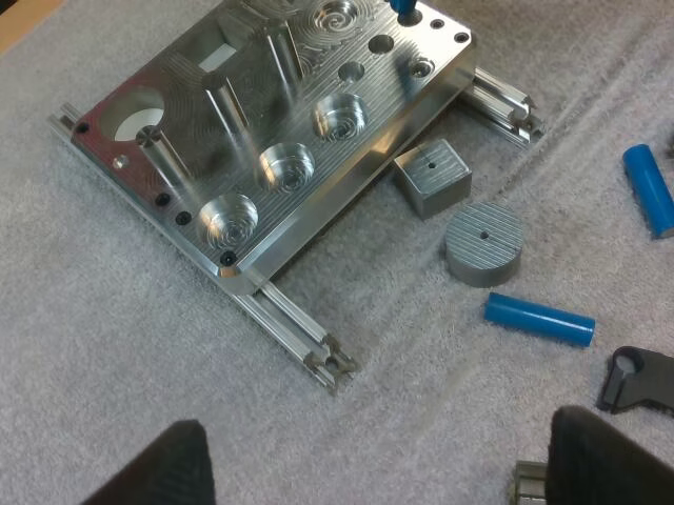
What is the depth value of point (576, 301) (centimetres)? Round it. Say it as you would aloud.

Forty-one centimetres

Is it more than 20 centimetres from the camera to point (393, 408)? Yes or no?

Yes

Along the viewing direction, how far away is point (205, 258) (centimetres)? Round it. Say it as you would aloud.

Forty centimetres

Of the two, point (240, 166) and point (26, 150), which one is farther back?

Point (26, 150)

How far is point (26, 150) away from point (141, 371) (centimetres)? Round it. Say it as you would aloud.

Twenty-four centimetres

In this picture, how far from the camera is point (141, 371) (centimetres)? Round it. Say it as you would aloud.

Forty-four centimetres

Camera distance of point (472, 37) (centimetres)? Round it. Say it as you would aloud.

Forty-five centimetres

